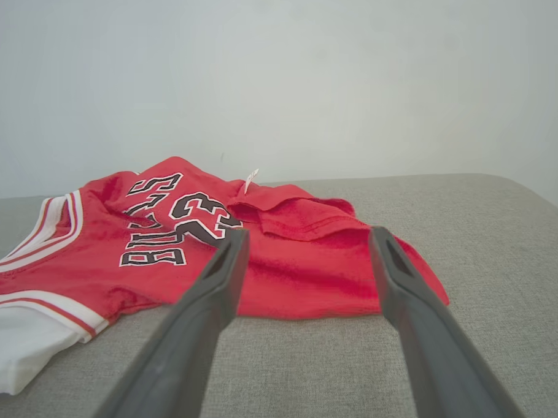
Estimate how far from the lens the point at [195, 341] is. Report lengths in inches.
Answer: around 2.9 in
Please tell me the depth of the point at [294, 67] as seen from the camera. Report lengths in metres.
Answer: around 0.572 m
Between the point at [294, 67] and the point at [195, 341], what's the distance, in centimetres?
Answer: around 58.6 cm
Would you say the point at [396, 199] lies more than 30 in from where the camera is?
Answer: no
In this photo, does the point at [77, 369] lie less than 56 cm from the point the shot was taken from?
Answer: yes
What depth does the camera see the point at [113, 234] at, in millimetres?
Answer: around 362 mm
